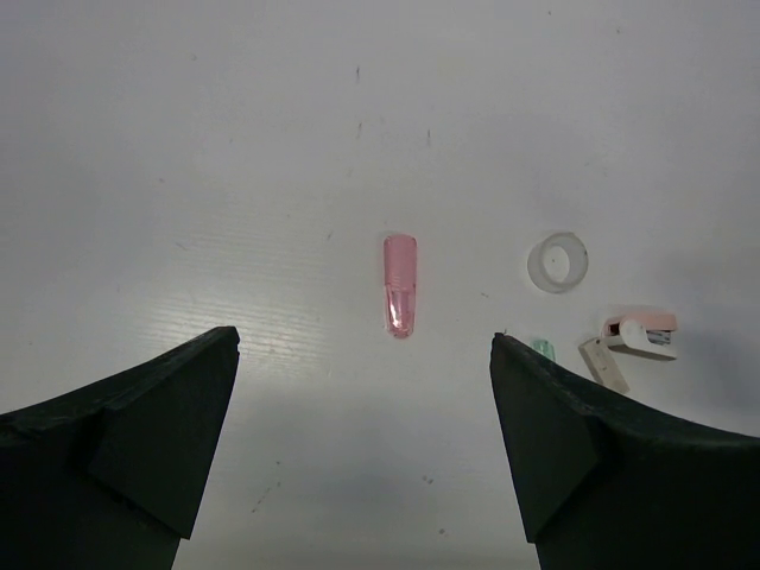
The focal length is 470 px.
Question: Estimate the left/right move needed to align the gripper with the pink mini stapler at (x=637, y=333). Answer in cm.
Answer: 22.7cm to the right

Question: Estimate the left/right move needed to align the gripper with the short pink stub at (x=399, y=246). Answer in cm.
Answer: 2.1cm to the right

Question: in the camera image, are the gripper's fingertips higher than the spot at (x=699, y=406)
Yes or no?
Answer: yes

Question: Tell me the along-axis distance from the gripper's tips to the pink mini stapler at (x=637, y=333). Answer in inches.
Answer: 5.7in

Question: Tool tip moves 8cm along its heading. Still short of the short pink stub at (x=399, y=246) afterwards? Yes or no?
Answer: yes

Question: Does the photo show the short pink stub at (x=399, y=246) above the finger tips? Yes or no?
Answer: yes

